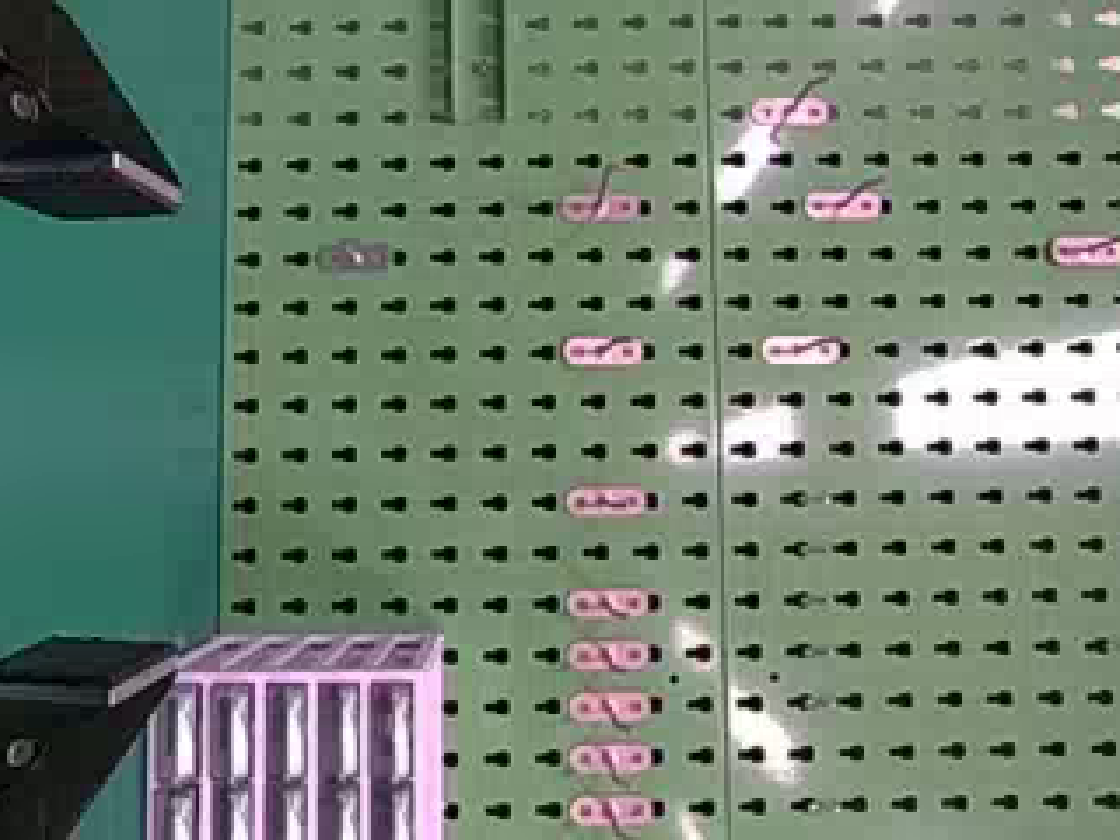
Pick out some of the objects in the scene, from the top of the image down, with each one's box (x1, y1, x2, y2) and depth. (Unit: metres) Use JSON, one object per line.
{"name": "pink pegboard hook", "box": [805, 189, 886, 220], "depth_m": 0.771}
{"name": "pink pegboard hook", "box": [560, 192, 644, 224], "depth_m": 0.771}
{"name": "pink pegboard hook", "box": [564, 336, 644, 368], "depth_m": 0.760}
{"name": "pink pegboard hook", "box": [763, 336, 847, 368], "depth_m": 0.764}
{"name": "pink pegboard hook", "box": [567, 486, 658, 518], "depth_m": 0.752}
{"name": "pink pegboard hook", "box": [567, 588, 658, 620], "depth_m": 0.745}
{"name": "pink pegboard hook", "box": [567, 640, 658, 672], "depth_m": 0.744}
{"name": "pink pegboard hook", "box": [570, 690, 658, 728], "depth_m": 0.736}
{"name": "pink pegboard hook", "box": [567, 742, 658, 777], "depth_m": 0.733}

